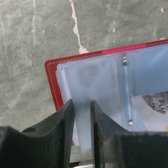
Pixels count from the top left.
how far between the spot at (55, 81) and the spot at (120, 21)
A) 41 millimeters B) 87 millimeters
B
How far into the scene is the spot at (126, 50), counting from the camera?
A) 422 millimeters B) 149 millimeters C) 711 millimeters D) 250 millimeters
B
Tell me if the spot at (118, 80) is nearer to the camera than 89 millimeters.
A) Yes B) No
B
quick q: the spot at (8, 96) under 200 millimeters from the cam?
A) No B) Yes
B
Nearer to camera: the spot at (84, 127), or the spot at (120, 21)?
A) the spot at (84, 127) B) the spot at (120, 21)
B
The spot at (55, 81) — depth?
A) 156 millimeters B) 72 millimeters
A
is the spot at (149, 45) closer than 300 millimeters to the camera
A) No B) Yes
B
